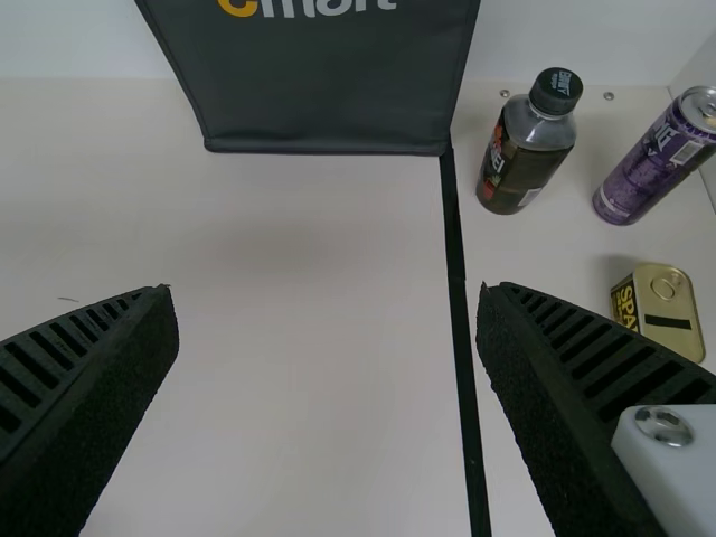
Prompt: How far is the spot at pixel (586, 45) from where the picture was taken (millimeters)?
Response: 557

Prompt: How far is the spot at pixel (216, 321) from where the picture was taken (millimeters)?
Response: 451

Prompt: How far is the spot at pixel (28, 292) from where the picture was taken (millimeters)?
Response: 460

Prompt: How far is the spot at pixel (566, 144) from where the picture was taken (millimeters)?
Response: 402

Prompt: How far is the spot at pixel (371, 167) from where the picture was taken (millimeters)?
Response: 538

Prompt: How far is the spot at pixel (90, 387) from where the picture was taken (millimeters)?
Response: 76

